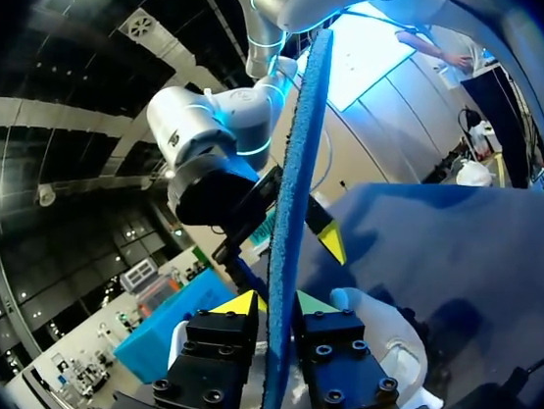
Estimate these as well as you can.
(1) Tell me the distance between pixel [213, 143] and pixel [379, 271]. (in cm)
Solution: 29.3 centimeters
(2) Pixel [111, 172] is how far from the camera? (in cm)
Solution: 526.5 centimeters
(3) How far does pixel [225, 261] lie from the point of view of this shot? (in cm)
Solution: 22.4 centimeters
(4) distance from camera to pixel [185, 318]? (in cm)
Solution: 42.5 centimeters
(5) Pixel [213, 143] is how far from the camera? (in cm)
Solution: 24.4 centimeters
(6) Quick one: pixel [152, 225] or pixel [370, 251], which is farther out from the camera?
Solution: pixel [152, 225]
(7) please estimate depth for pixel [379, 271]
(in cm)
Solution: 26.9 centimeters
